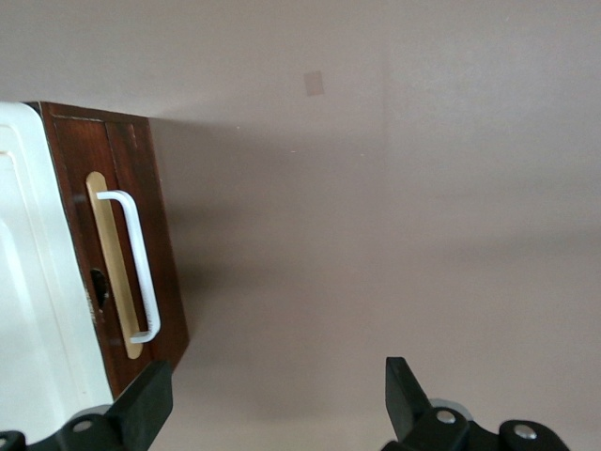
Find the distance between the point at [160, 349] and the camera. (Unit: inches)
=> 18.6
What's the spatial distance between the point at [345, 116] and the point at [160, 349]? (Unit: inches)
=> 15.5
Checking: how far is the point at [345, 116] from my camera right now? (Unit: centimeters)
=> 48.7
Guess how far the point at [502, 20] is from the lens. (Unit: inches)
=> 17.8
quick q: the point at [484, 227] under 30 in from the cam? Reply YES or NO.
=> YES.
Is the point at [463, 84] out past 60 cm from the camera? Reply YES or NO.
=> NO.
